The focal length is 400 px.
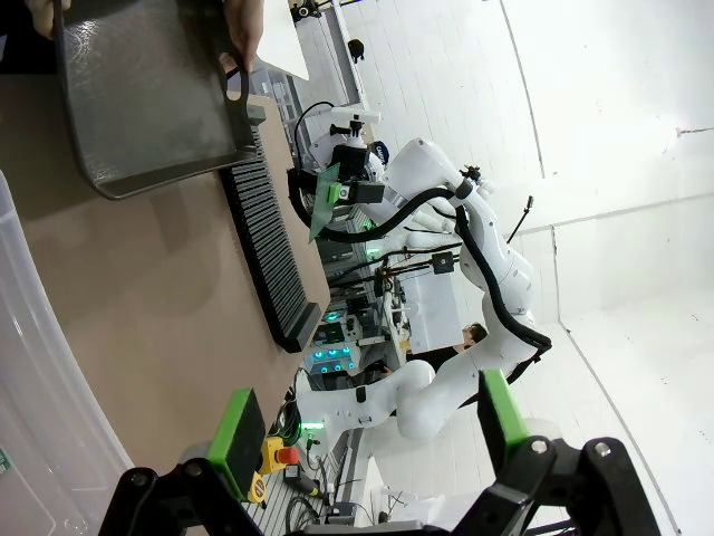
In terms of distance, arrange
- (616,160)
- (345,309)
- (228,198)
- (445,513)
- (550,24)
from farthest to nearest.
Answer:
(616,160), (550,24), (345,309), (445,513), (228,198)

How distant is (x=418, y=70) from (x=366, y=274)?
2.385 m

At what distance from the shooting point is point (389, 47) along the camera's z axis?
364.7cm

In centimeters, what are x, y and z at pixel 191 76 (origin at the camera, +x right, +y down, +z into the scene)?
(-23.1, -27.5, 48.6)

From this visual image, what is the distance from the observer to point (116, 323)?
37.5 centimetres

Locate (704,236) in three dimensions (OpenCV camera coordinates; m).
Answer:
(4.519, -0.492, 3.845)

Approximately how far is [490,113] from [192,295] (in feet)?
13.118

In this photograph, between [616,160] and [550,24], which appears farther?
[616,160]

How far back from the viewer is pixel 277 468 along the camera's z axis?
79.6 centimetres

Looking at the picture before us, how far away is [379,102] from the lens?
152.76 inches

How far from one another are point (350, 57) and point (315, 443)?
9.607 feet

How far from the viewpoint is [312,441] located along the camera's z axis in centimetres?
102.2

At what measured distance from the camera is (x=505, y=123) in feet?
12.462

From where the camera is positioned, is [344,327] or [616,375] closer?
[344,327]

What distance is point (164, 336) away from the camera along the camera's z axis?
1.481 ft

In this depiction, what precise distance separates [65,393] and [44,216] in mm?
181

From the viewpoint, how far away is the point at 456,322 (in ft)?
8.997

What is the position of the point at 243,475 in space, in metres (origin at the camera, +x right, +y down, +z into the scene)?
(-0.037, 0.066, 0.118)

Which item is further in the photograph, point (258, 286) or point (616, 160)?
point (616, 160)

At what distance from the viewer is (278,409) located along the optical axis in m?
0.701

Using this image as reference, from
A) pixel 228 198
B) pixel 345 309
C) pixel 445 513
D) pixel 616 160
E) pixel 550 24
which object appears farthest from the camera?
pixel 616 160

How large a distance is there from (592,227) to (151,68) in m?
4.720

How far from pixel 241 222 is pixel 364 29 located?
148.68 inches
